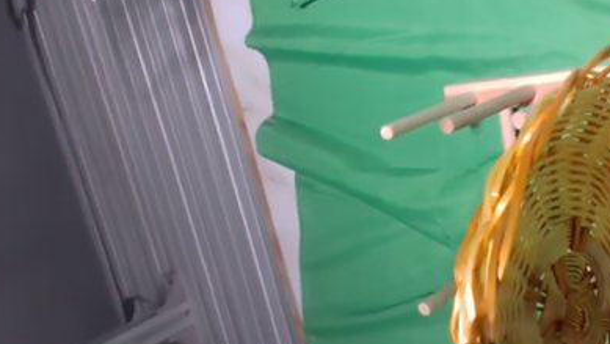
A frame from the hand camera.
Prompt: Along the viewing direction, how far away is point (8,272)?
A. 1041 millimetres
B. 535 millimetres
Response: A

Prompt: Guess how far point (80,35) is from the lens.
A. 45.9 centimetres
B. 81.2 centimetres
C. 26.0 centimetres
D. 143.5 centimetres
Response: B

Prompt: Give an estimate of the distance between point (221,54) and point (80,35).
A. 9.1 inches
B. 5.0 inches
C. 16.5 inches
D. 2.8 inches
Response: A

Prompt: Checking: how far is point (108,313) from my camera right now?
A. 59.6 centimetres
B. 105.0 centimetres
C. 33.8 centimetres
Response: B

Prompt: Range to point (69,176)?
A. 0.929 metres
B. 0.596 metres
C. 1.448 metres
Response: A

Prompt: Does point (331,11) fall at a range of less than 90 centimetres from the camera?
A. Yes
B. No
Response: A

